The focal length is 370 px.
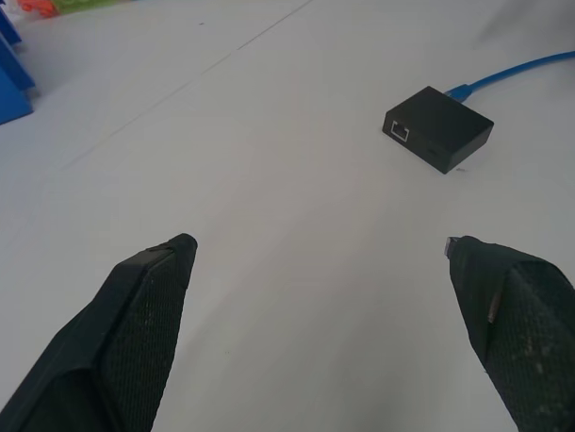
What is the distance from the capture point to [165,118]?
0.291 metres

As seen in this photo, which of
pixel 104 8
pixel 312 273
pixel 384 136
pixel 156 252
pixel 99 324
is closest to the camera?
pixel 99 324

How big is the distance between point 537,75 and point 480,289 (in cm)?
30.2

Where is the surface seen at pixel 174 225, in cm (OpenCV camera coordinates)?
(-6.8, 0.6, 22.6)

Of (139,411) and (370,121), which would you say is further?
(370,121)

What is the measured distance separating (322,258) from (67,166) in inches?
7.75

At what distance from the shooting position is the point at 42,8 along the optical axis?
1.351 feet

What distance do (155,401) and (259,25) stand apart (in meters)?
0.372

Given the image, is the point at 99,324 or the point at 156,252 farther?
the point at 156,252

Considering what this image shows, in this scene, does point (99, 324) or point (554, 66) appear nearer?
point (99, 324)

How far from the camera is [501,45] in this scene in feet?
1.078

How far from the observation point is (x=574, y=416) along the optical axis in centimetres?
5.8

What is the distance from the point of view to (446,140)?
24.4 cm

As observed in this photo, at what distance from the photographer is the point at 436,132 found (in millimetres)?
248

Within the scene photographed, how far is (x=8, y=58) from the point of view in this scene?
28.6cm

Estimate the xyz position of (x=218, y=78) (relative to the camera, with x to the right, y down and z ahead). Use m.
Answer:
(-0.059, -0.117, 0.318)

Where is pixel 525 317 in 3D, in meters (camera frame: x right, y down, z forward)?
(0.044, 0.019, 0.067)

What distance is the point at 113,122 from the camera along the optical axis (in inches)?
11.50

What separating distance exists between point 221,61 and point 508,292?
1.052 ft

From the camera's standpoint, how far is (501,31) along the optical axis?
34.1 cm

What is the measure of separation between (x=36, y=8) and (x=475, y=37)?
1.512ft

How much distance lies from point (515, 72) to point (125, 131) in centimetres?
31.8

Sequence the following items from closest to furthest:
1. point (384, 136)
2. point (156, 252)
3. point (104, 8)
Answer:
point (156, 252)
point (384, 136)
point (104, 8)
